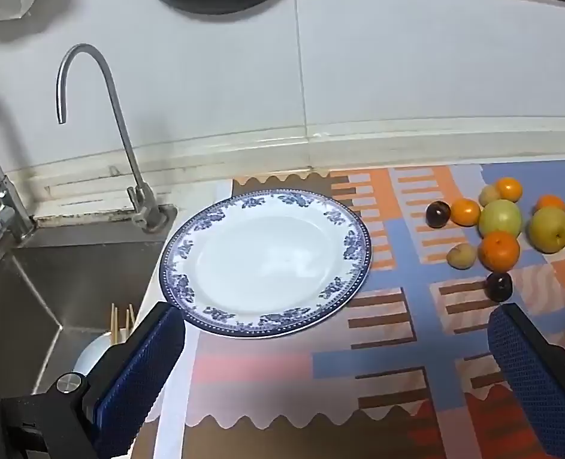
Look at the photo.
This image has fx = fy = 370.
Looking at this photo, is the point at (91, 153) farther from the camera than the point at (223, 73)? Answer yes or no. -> yes
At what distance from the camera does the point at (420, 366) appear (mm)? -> 262 millimetres
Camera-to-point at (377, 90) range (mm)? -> 459 millimetres
